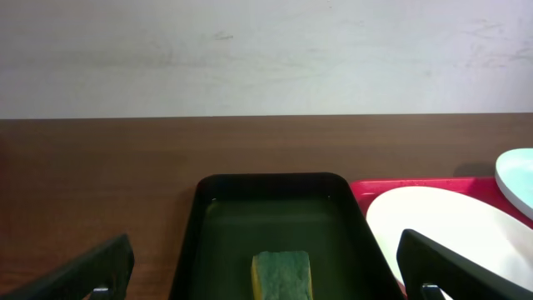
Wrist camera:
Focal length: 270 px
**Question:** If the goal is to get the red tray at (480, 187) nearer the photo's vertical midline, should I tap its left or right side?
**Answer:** Right.

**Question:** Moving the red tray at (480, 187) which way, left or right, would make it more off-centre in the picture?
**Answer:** Right.

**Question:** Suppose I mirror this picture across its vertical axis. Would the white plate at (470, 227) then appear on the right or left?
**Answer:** Left.

